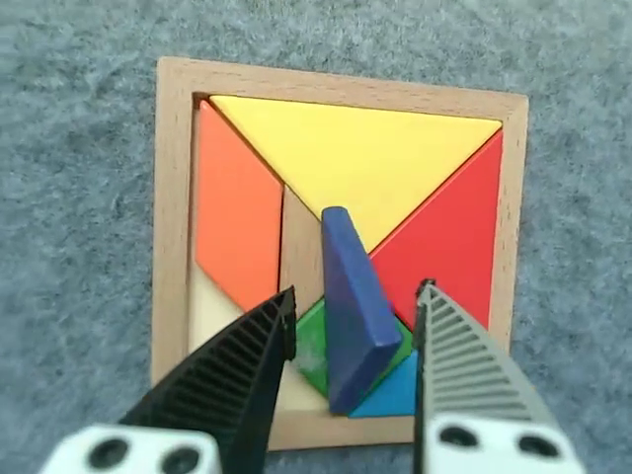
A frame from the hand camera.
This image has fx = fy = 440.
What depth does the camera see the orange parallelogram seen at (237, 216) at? Approximately 13.5 cm
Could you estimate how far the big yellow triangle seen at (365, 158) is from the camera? Approximately 14.1 cm
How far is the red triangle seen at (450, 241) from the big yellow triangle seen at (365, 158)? Approximately 4.0 cm
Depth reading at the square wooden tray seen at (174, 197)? Approximately 13.1 cm
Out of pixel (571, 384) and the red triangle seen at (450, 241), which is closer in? The red triangle seen at (450, 241)
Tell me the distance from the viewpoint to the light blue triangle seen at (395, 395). Approximately 14.8 cm
